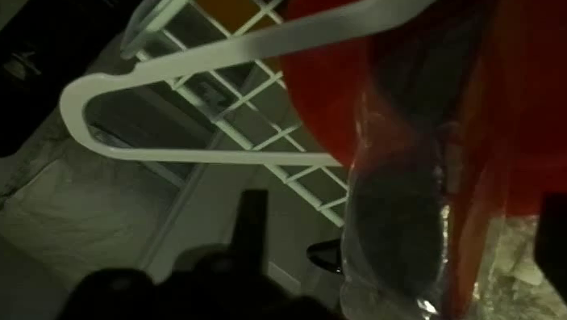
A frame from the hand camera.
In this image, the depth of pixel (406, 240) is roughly 7.3 in.
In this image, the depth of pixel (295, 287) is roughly 57.3 in.
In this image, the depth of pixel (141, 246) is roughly 61.9 in.
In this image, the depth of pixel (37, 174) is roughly 59.5 in.
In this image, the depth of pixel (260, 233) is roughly 5.4 in.
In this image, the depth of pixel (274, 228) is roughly 58.4 in.
